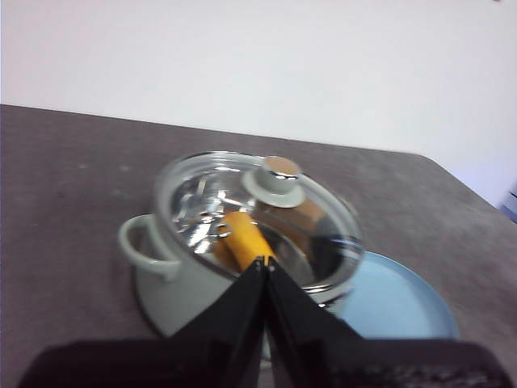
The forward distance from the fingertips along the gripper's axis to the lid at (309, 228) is 13 inches.
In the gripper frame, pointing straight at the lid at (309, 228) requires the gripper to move down.
